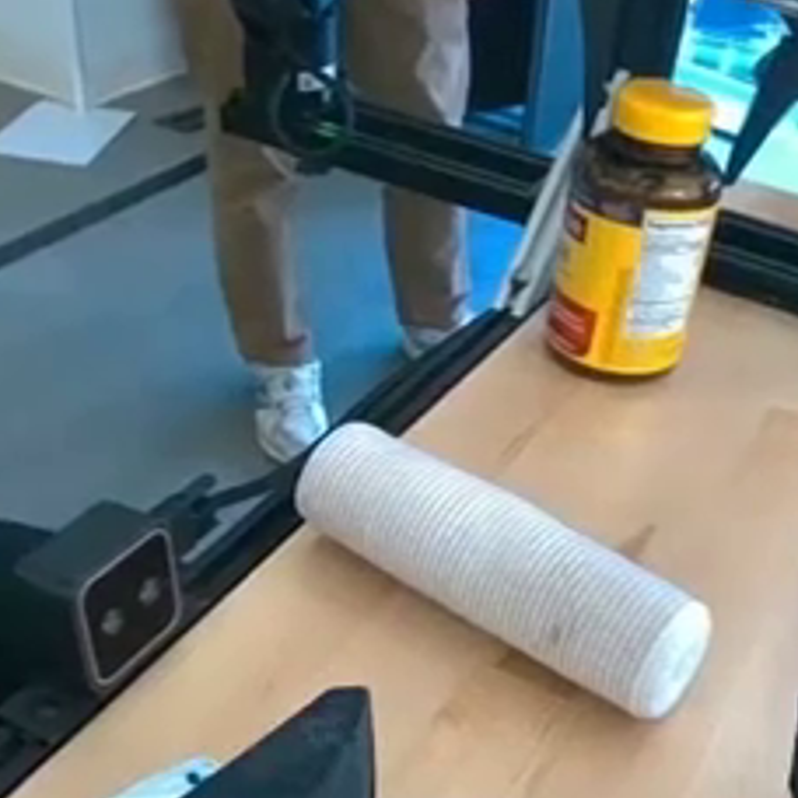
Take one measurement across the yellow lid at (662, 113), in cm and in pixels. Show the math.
True size ≈ 4.5 cm
Opposite edges: (613, 101), (708, 125)
Size in pixels = √((708 − 613)² + (125 − 101)²) = 98 px
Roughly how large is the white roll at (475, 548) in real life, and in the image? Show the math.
True size ≈ 16.7 cm
Opposite edges: (311, 453), (693, 674)
Size in pixels = √((693 − 311)² + (674 − 453)²) = 441 px
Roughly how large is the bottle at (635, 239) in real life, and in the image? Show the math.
True size ≈ 13.8 cm
Opposite edges: (602, 371), (674, 86)
Size in pixels = √((674 − 602)² + (371 − 86)²) = 294 px
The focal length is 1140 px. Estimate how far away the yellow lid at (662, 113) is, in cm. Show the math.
Distance from the camera = focal length × true size ÷ size in pixels = 1140 × 4.5 ÷ 98 = 52.3 cm
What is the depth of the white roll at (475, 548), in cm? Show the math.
Distance from the camera = focal length × true size ÷ size in pixels = 1140 × 16.7 ÷ 441 = 43.2 cm
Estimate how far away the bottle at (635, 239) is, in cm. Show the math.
Distance from the camera = focal length × true size ÷ size in pixels = 1140 × 13.8 ÷ 294 = 53.5 cm
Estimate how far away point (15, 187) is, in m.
2.541
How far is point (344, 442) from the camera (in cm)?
44.0
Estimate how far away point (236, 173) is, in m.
1.636
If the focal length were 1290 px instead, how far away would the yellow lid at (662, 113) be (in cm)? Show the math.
Distance from the camera = focal length × true size ÷ size in pixels = 1290 × 4.5 ÷ 98 = 59.2 cm
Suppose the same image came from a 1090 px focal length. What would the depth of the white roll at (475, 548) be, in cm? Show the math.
Distance from the camera = focal length × true size ÷ size in pixels = 1090 × 16.7 ÷ 441 = 41.3 cm
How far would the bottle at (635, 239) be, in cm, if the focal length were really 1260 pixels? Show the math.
Distance from the camera = focal length × true size ÷ size in pixels = 1260 × 13.8 ÷ 294 = 59.1 cm
